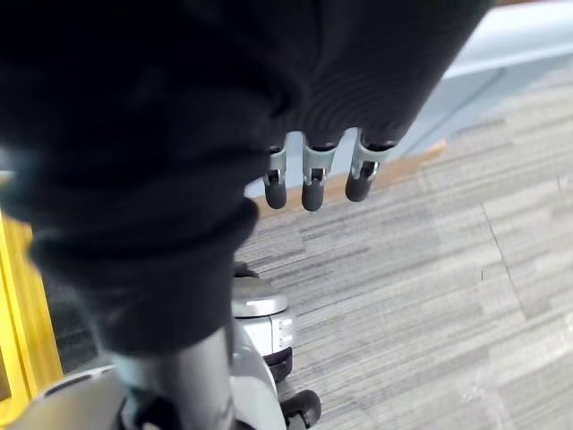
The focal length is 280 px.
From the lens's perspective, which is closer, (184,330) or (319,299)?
(184,330)

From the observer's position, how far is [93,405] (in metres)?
0.109

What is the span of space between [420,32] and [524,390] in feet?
2.981

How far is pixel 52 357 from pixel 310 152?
501 mm

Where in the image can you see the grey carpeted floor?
(448,269)

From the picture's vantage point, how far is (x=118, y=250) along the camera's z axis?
6.1 centimetres

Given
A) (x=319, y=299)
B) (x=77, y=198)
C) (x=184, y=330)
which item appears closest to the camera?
(x=77, y=198)

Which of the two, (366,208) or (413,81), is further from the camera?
(366,208)

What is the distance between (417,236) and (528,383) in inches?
16.95

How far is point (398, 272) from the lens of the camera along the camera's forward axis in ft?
2.187

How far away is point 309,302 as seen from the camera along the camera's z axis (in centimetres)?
63.9

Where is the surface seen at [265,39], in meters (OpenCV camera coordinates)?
(-0.001, -0.037, 0.055)

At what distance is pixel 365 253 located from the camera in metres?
0.660

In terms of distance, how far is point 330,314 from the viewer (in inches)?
25.26

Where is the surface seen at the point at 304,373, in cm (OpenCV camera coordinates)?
(6.9, 31.5, 61.9)

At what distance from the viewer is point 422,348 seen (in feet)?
2.132

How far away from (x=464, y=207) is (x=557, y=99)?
39.4 cm

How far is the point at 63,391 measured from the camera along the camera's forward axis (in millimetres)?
116
